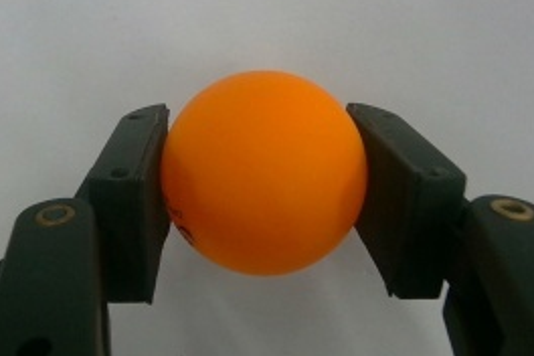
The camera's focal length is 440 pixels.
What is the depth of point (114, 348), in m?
0.133
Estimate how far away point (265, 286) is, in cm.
13.0
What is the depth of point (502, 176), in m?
0.126
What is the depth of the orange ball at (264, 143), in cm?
9.1
